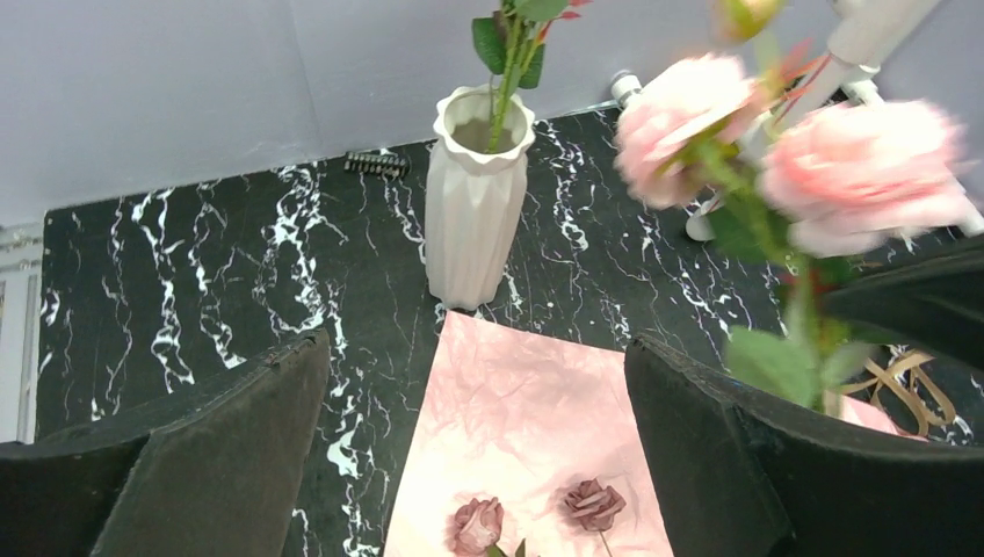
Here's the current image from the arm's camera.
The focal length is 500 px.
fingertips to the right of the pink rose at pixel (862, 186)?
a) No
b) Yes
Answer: a
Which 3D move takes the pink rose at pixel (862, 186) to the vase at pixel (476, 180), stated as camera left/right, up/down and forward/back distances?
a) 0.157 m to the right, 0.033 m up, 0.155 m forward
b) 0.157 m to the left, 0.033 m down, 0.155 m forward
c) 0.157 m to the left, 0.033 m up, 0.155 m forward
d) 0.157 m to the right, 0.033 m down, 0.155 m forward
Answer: c
